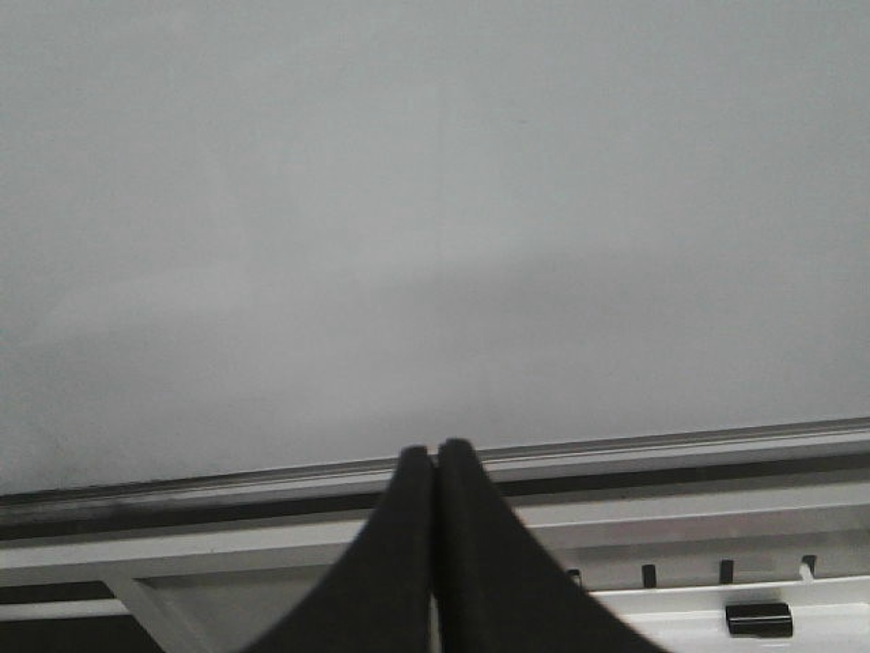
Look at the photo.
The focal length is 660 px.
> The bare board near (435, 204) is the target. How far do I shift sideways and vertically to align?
0.0 centimeters to the left; 2.4 centimeters up
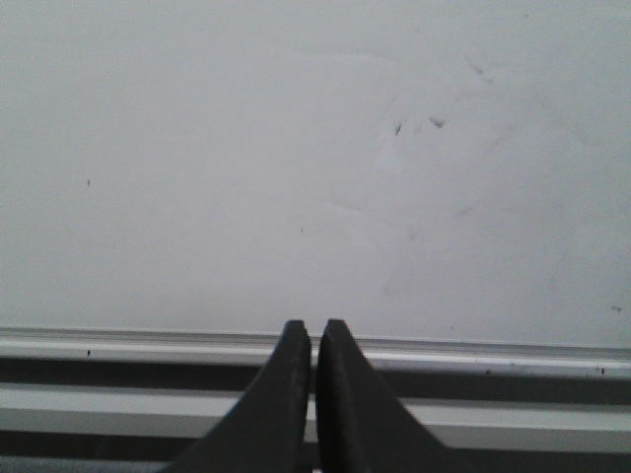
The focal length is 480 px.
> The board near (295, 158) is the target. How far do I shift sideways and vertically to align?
0.8 centimeters to the left; 1.7 centimeters up
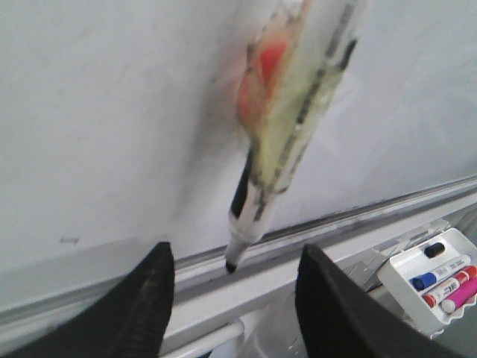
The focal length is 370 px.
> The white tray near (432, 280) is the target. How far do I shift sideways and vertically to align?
24.2 centimeters to the right; 22.1 centimeters down
